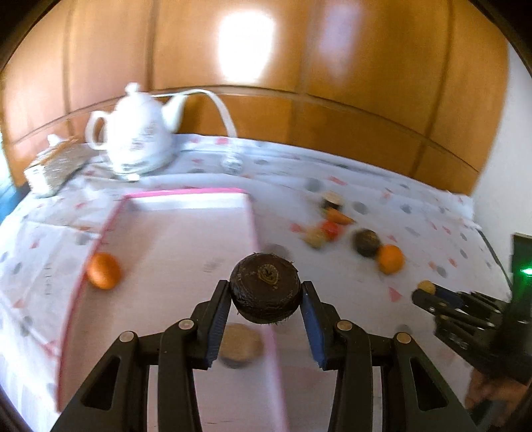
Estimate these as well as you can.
the dark round fruit real width (metres) = 0.039
distance the pink-rimmed tray at (116,216) to the tan disc at (238,346) (metres) = 0.233
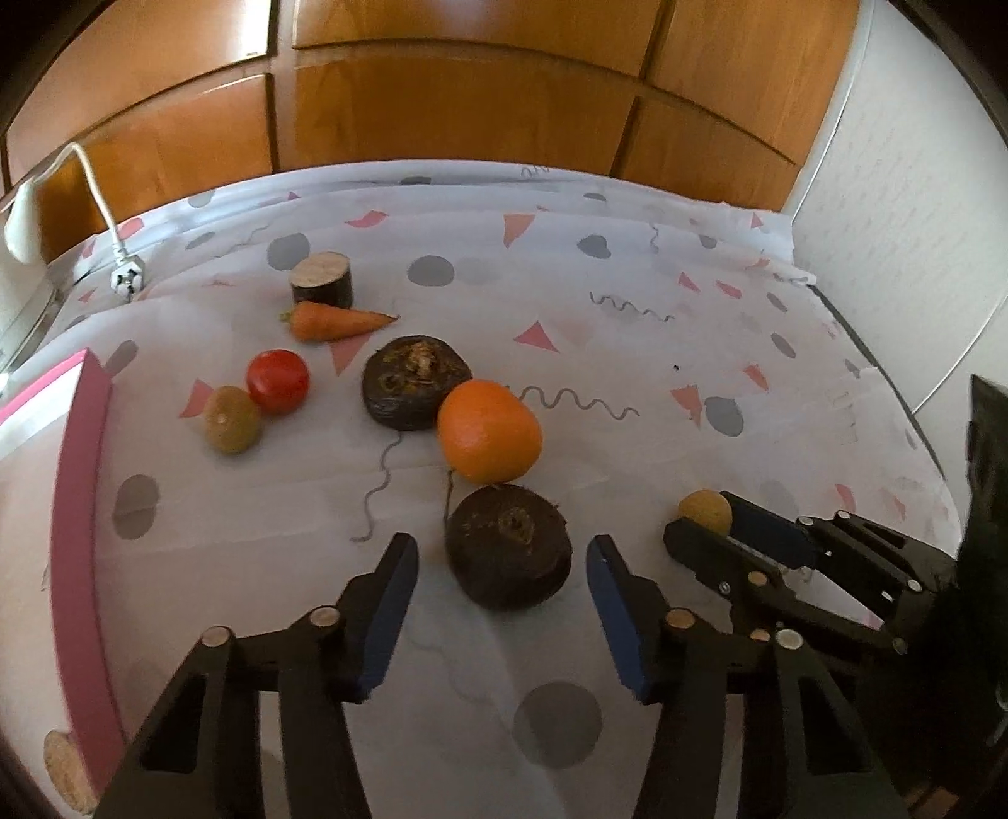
the orange real width (metres) = 0.040
distance the orange at (490,432) to the patterned tablecloth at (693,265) (metres) = 0.315
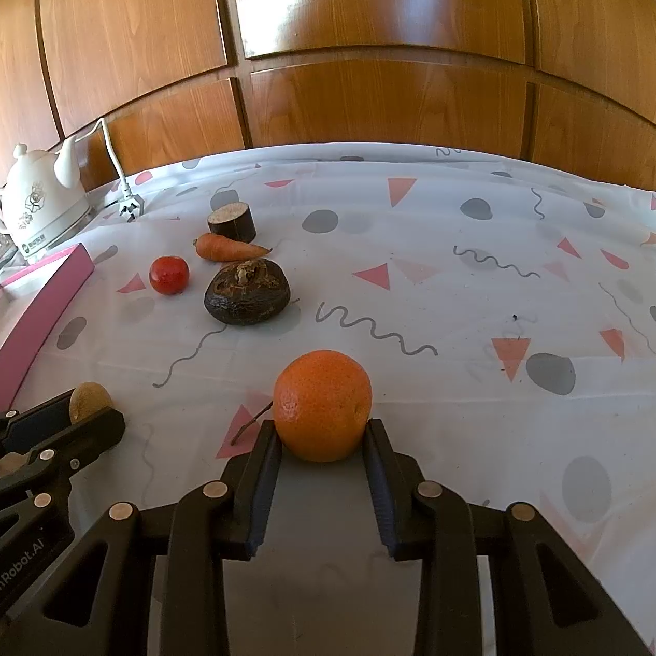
distance the tablecloth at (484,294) to the orange at (323,405) (metres) = 0.133
